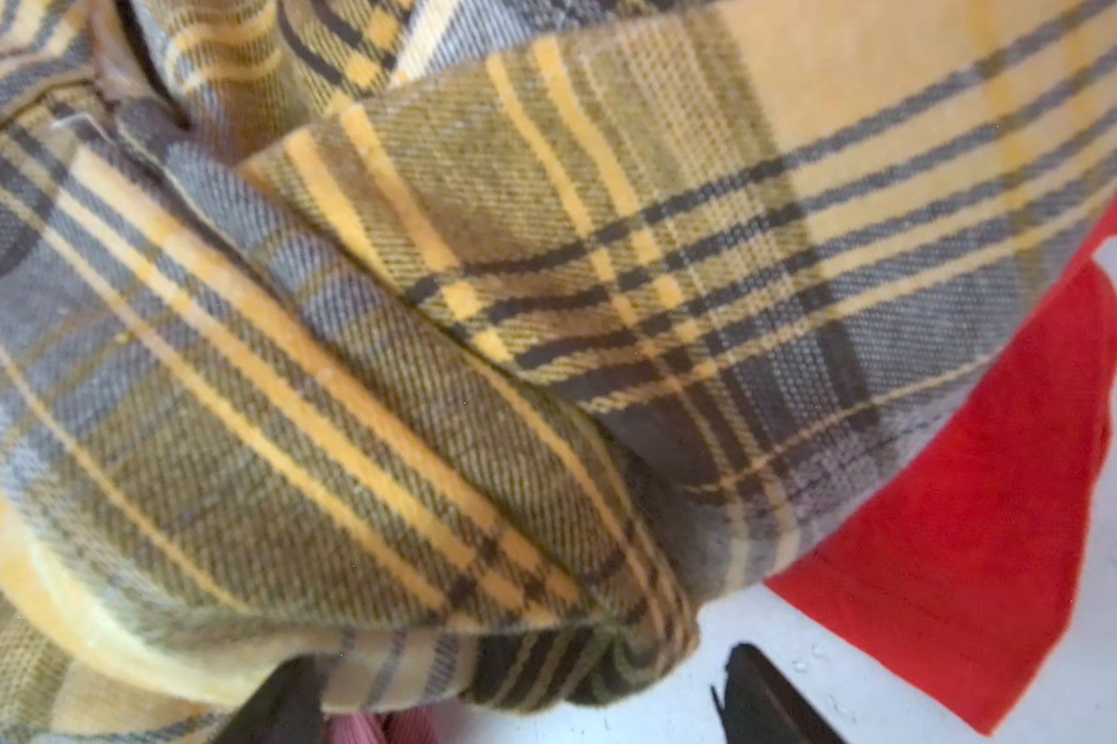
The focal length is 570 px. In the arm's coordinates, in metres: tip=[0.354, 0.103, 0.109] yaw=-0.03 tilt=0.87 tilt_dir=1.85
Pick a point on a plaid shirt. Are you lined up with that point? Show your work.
Plaid shirt: pixel (435, 284)
Spot straight below the gripper: (530, 665)
Gap right in the picture ~ -0.005 m
Gap up in the picture ~ 0.058 m
Picture right, in the arm's axes = (cos(yaw), sin(yaw)) = (cos(-0.03), sin(-0.03)) = (1.000, -0.030)
Picture up, in the arm's axes = (-sin(yaw), cos(yaw)) = (0.030, 1.000)
Move = gap right * picture right + gap up * picture up = -0.005 * (1.000, -0.030) + 0.058 * (0.030, 1.000) = (-0.003, 0.058) m
Target = tip + move = (0.354, 0.103) + (-0.003, 0.058) = (0.351, 0.161) m
Length of the move = sqrt((-0.003)**2 + 0.058**2) = 0.058 m
Lined up (within 0.02 m)? 0.058 >= 0.02, so no
